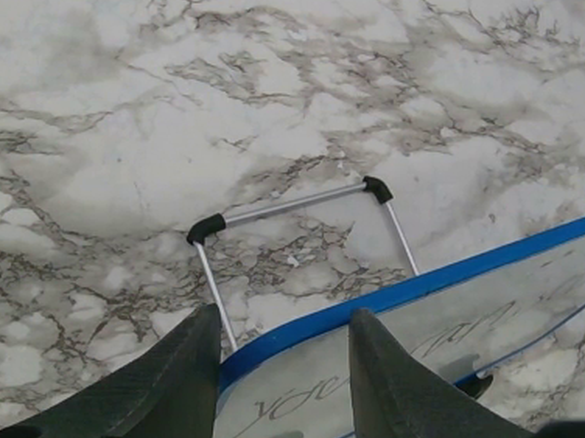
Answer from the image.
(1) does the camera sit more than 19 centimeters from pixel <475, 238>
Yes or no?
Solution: yes
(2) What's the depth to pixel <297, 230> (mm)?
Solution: 409
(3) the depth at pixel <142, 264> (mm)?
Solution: 358
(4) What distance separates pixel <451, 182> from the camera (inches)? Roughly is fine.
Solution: 19
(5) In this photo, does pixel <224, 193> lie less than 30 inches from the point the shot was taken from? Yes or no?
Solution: yes
